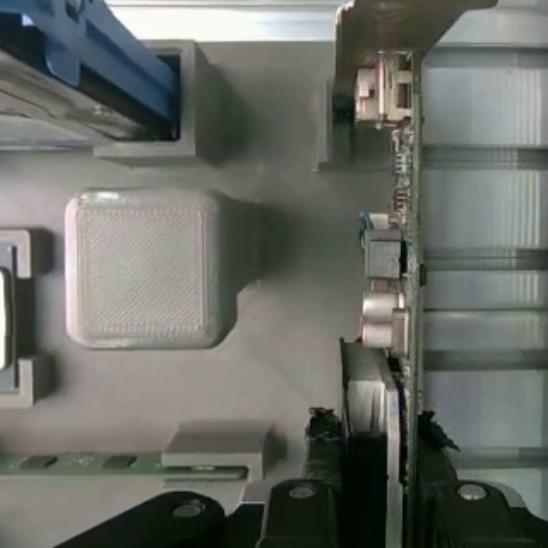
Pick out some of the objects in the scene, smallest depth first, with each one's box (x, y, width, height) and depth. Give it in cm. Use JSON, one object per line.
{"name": "gray plastic block", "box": [65, 187, 190, 162], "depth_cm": 11.7}
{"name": "gray plastic block", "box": [313, 80, 40, 91], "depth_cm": 21.8}
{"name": "gray plastic block", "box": [92, 41, 134, 127], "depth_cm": 22.2}
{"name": "gray plastic block", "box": [161, 420, 110, 61], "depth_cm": 24.7}

